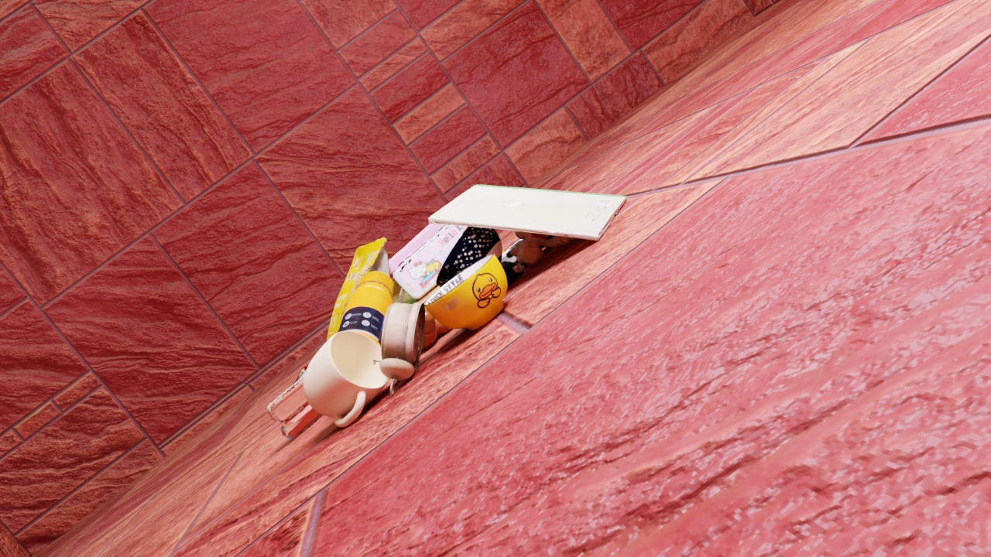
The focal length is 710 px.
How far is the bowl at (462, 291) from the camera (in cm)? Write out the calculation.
Endpoints: (433, 317), (504, 269)
Physical span ≈ 11.5 cm
Span in pixels = sqrt((504 - 433)^2 + (317 - 269)^2) = 86 px
Distance = focal length * physical span / span in pixels = 710 * 11.5 / 86 = 94.9 cm
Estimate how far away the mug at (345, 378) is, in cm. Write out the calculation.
Endpoints: (378, 343), (314, 409)
Physical span ≈ 12.5 cm
Span in pixels = sqrt((378 - 314)^2 + (409 - 343)^2) = 92 px
Distance = focal length * physical span / span in pixels = 710 * 12.5 / 92 = 96.5 cm
